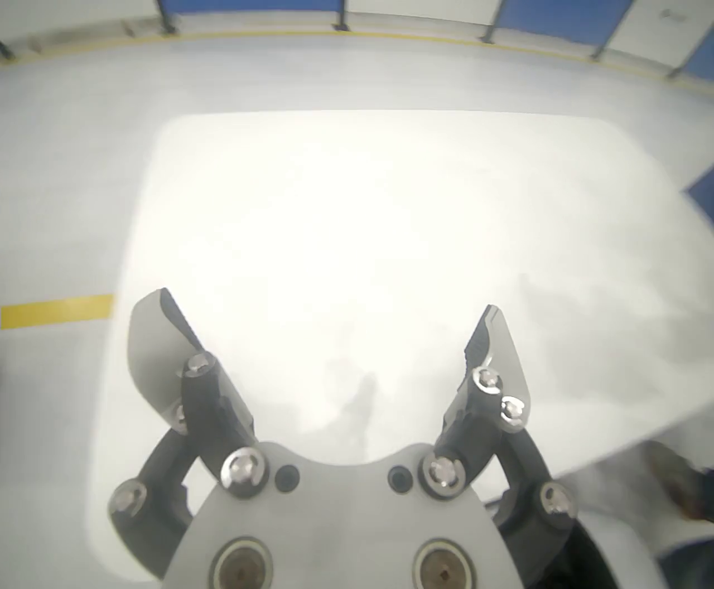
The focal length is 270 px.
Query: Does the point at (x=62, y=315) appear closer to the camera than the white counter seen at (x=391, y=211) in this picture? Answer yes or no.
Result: No.
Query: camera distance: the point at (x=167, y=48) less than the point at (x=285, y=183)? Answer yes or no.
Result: No.
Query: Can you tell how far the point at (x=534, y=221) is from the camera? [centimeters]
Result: 39.5 centimetres.
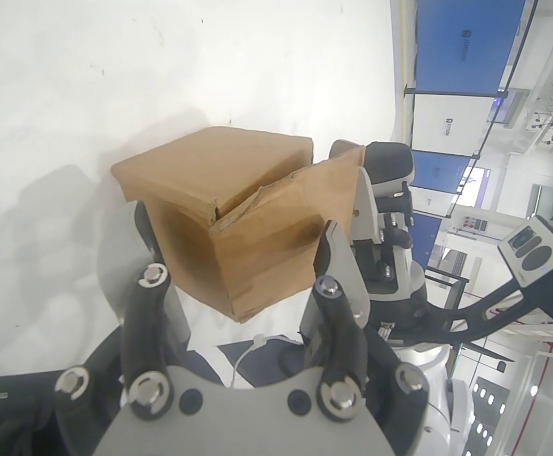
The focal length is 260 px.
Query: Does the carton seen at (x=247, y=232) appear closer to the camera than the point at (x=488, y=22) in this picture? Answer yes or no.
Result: Yes.
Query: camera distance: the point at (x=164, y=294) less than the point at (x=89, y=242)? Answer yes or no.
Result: Yes.
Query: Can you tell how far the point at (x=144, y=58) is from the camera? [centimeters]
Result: 12.9 centimetres.
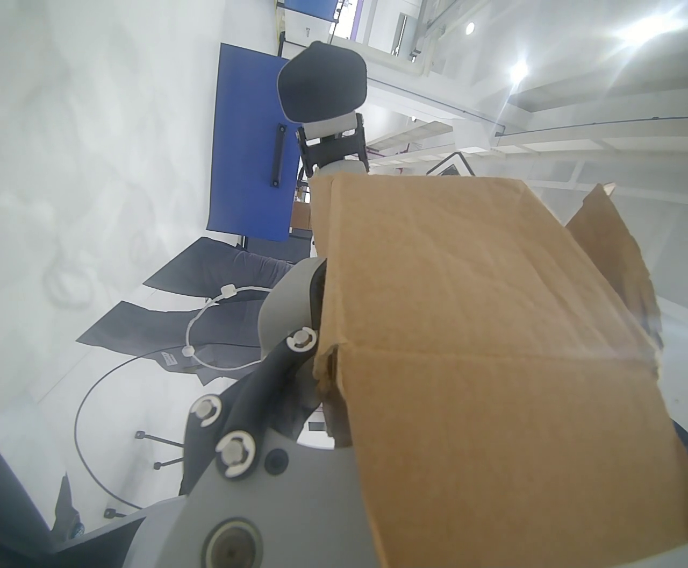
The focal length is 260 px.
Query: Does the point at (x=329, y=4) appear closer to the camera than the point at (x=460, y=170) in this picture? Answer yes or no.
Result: No.
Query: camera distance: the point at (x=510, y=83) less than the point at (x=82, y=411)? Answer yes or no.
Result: No.
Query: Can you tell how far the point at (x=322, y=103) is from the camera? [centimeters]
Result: 16.8 centimetres.
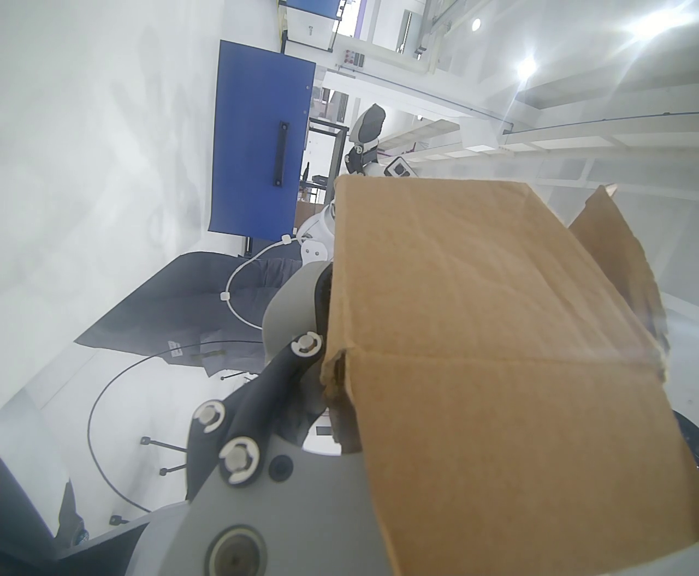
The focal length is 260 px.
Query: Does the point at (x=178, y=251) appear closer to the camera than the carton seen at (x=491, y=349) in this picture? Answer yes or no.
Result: No.
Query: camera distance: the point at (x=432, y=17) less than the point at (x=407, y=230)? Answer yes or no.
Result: No.
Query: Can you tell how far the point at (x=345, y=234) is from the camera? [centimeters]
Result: 9.0 centimetres.
